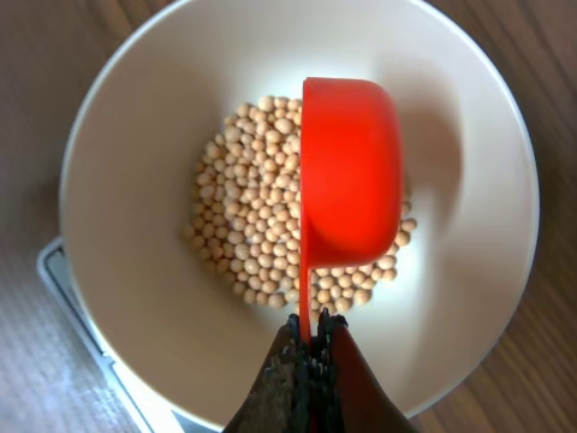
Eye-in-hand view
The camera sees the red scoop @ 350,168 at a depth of 103 mm.
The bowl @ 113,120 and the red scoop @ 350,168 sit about 100 mm from each other.
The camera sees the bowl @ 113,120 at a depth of 152 mm.
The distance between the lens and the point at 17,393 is 247 mm.
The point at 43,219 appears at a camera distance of 252 mm.
